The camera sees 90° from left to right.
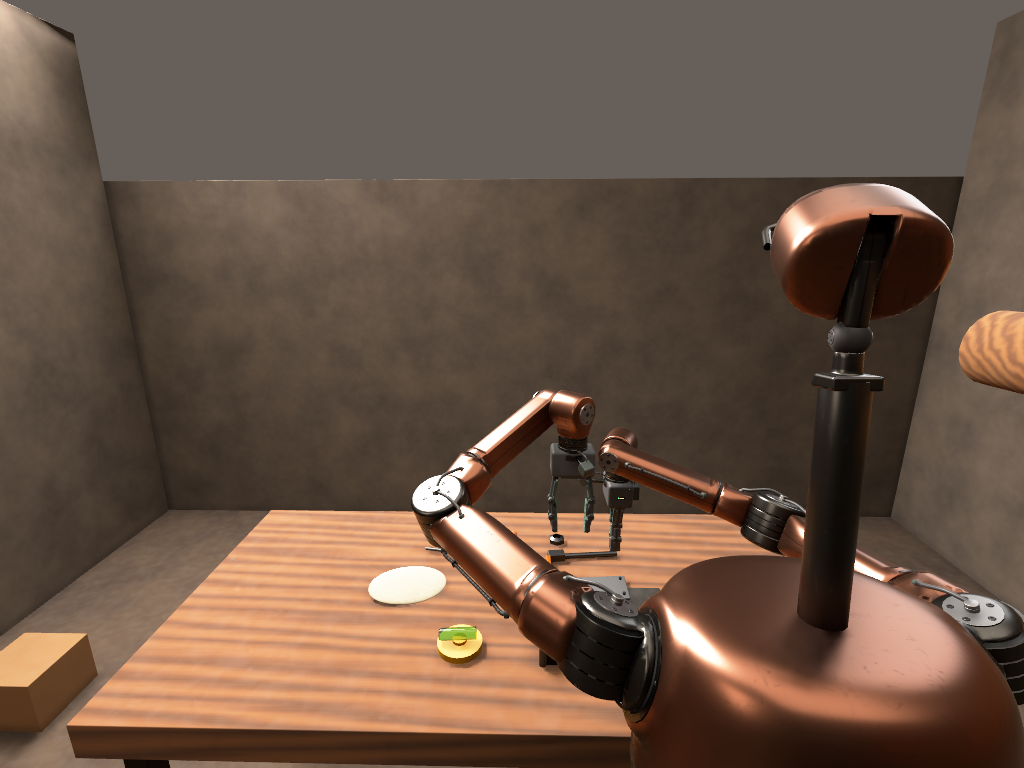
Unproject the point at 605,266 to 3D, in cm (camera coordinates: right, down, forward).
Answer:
(52.2, -65.6, 285.7)

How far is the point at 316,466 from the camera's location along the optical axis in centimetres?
322.2

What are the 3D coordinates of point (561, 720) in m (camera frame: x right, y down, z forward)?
(0.093, 0.631, 0.959)

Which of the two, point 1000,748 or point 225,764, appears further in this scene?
point 225,764

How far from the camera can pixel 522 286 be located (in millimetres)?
2897

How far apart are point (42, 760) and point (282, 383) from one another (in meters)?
1.873

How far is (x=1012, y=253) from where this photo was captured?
241.4cm

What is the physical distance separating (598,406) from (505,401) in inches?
22.02

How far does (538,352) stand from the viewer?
2.995 meters

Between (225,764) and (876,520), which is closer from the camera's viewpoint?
(225,764)

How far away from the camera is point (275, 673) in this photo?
106.6 cm

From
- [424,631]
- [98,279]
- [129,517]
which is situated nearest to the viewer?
[424,631]

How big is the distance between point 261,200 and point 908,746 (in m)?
3.207

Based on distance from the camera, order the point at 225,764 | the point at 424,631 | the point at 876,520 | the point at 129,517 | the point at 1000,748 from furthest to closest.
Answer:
the point at 876,520
the point at 129,517
the point at 225,764
the point at 424,631
the point at 1000,748

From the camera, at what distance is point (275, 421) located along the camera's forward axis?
10.329ft

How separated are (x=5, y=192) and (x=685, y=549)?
3152mm

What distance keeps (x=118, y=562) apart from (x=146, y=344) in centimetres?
123.2

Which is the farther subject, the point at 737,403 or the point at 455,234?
the point at 737,403

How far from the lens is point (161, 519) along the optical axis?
3212 millimetres

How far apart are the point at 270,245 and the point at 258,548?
1.956m

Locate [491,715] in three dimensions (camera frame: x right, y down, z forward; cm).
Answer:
(-3.9, 62.8, 97.0)

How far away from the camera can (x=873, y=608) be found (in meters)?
0.617

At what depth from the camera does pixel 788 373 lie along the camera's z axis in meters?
2.993
